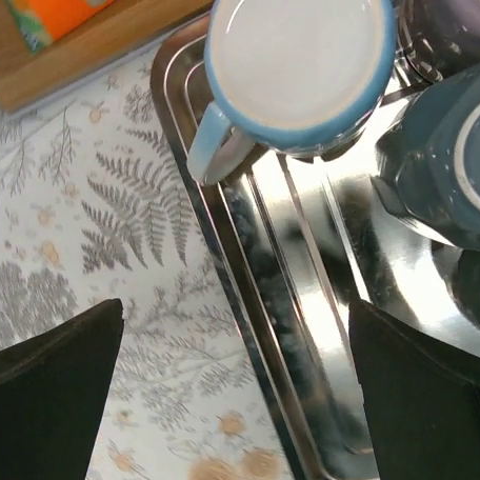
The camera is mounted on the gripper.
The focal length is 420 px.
In the direction the gripper is pointing, how far off is the light blue mug near (299, 71)?
[A] 4.1 centimetres [B] 8.6 centimetres [C] 1.9 centimetres [D] 18.1 centimetres
[B] 8.6 centimetres
so is the light blue mug near (299, 71) left of the tool tip or what
[A] Yes [B] No
[B] No
